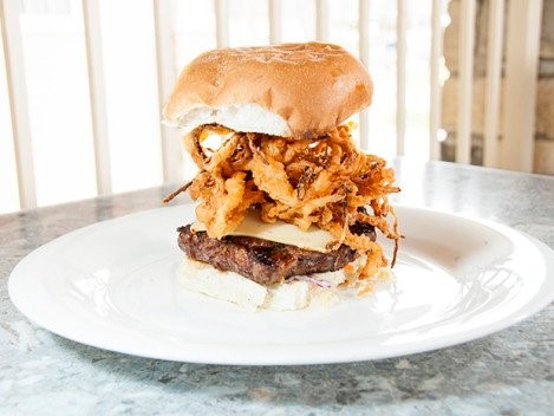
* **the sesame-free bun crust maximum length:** 10.8 cm
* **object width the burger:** 12.0 cm
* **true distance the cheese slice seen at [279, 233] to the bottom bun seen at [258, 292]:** 3.5 cm
